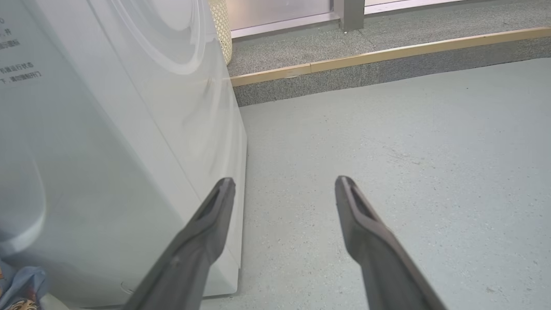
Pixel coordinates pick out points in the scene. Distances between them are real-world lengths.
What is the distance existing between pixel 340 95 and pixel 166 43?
70.4 centimetres

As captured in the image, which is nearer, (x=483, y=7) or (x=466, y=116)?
(x=466, y=116)

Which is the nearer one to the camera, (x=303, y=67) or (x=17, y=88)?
(x=17, y=88)

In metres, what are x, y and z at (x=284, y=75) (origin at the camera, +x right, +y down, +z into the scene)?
(0.030, -0.277, 0.878)

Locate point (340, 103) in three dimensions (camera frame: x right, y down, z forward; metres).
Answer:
(0.223, -0.180, 0.878)

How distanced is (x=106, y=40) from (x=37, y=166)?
122 mm

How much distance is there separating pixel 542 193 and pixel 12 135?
2.798 ft

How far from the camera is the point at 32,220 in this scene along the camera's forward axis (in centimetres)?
28.8

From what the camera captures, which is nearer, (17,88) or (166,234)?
(17,88)

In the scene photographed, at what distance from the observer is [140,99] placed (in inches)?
9.37

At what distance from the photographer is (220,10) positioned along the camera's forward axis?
0.808 m

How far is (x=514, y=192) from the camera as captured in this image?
528 millimetres

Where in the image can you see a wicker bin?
(218, 13)

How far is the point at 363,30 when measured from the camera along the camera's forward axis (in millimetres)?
986

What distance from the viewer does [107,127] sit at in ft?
0.648

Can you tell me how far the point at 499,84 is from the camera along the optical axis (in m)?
0.805

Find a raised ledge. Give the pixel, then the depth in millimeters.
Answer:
[421,59], 868 millimeters

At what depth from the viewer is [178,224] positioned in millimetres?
290

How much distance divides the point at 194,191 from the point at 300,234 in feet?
0.953
